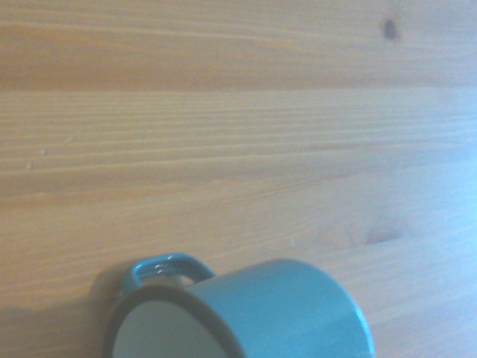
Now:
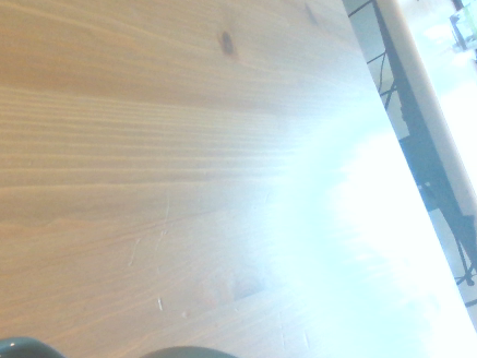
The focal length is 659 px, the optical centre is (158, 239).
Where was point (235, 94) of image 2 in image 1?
[392, 73]
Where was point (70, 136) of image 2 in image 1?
[228, 122]
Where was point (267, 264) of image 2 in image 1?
[408, 218]
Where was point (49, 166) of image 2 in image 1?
[211, 144]
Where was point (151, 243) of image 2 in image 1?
[290, 198]
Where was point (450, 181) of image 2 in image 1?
out of view
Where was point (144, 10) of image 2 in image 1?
[304, 15]
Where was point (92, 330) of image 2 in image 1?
[235, 255]
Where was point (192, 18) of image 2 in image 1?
[353, 12]
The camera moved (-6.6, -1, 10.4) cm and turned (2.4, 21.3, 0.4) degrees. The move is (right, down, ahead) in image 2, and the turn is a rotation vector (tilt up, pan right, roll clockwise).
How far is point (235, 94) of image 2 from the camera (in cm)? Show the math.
Match in image 1: (392, 73)
Lens distortion: small
Without the rotation = (392, 73) rotated by (-2.4, -21.3, -0.4) degrees = (136, 110)
Shift in x = 136 - 235 = -99 px
Pixels from centre = 136 - 158 = -22 px
Depth = (focal length * move right - pixels from centre * move ahead) / shift = (659 * (-6.6) - (-22) * 10.4) / (-99) = (-4349.4 - (-228.8)) / (-99) = -4120.6 / (-99) = 41.6 cm
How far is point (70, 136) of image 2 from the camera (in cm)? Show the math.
Match in image 1: (228, 122)
Lens distortion: small
Without the rotation = (228, 122) rotated by (-2.4, -21.3, -0.4) degrees = (-22, 148)
Shift in x = -22 - 70 = -92 px
Pixels from centre = -22 - 158 = -180 px
Depth = (focal length * move right - pixels from centre * move ahead) / shift = (659 * (-6.6) - (-180) * 10.4) / (-92) = (-4349.4 - (-1872)) / (-92) = -2477.4 / (-92) = 26.9 cm
